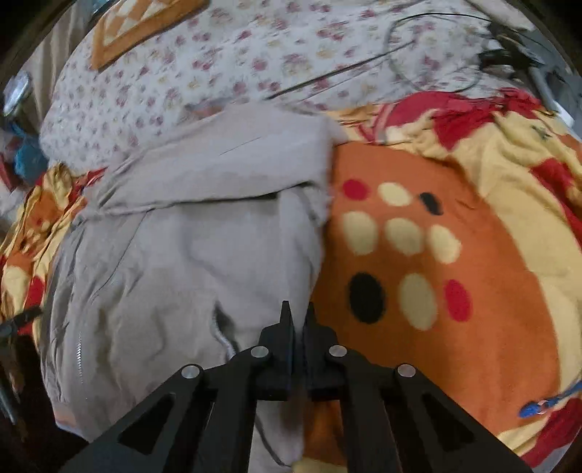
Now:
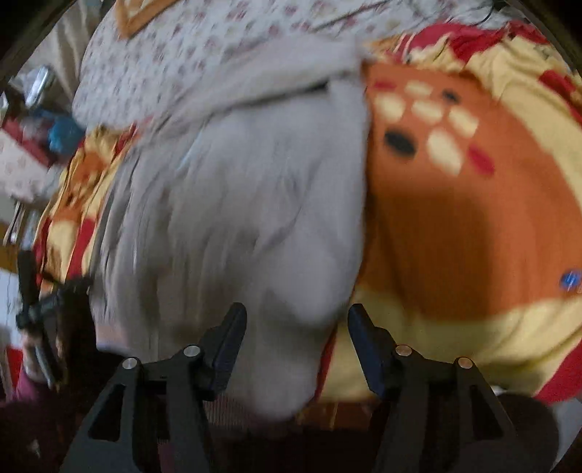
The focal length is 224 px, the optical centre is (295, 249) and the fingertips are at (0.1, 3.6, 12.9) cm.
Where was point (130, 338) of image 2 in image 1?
[84, 430]
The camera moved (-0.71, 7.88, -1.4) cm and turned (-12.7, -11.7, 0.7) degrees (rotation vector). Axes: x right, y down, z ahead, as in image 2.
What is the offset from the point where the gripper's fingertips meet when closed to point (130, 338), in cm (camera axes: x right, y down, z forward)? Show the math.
Same point in image 1: (84, 430)
Lens distortion: too large to triangulate
Estimated depth: about 18.3 cm
Right of the camera: about -18.1 cm
Down from the camera: about 9.9 cm
Offset = (right, down, depth) - fingertips = (-18.1, 9.9, 18.3) - (0.1, 3.6, 12.9) = (-18.2, 6.3, 5.4) cm
Between the fingers? no
